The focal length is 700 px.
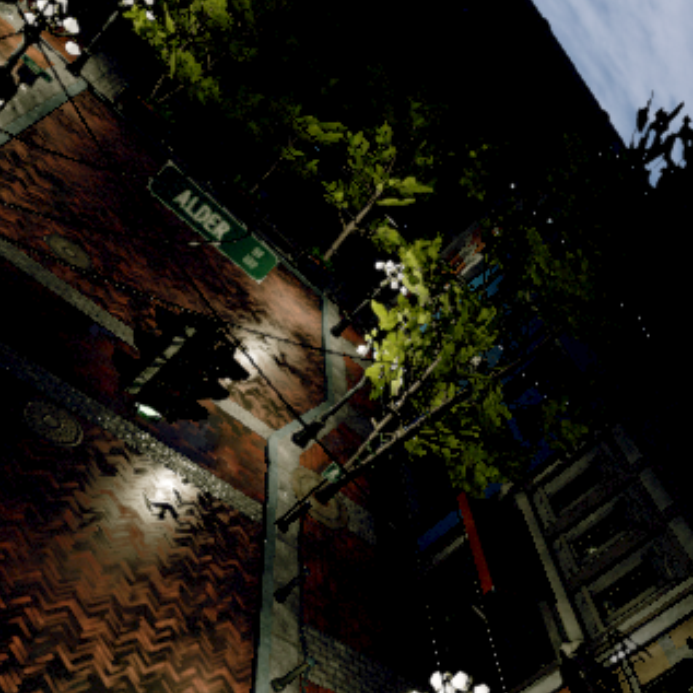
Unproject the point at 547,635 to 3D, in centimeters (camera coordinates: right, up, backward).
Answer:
(396, -577, -1284)

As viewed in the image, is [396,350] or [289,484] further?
[289,484]

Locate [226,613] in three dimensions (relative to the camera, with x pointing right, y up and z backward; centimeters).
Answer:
(-203, -457, -1190)

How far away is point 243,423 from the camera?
56.3 ft

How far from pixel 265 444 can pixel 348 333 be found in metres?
11.3

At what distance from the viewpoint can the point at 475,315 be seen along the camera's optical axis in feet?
47.0

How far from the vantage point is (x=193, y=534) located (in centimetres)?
1289

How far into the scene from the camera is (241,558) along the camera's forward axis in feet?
43.6

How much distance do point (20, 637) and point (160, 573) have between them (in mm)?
2657

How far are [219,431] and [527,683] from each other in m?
8.52

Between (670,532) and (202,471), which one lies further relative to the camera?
(202,471)

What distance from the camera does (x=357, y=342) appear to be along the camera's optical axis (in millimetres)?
27963

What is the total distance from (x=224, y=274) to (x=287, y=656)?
1369 centimetres

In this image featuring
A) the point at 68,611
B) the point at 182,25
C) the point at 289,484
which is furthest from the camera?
the point at 182,25

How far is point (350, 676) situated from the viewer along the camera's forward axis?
495 inches

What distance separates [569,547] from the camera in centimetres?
1407

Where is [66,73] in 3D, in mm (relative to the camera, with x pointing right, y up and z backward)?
(-8075, 7873, -25058)

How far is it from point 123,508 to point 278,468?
474 cm

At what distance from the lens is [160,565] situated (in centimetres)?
1176

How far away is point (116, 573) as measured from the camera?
10998 mm

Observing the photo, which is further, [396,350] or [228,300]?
[228,300]

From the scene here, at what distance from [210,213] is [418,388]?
755 centimetres

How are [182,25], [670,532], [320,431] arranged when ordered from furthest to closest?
[182,25], [320,431], [670,532]
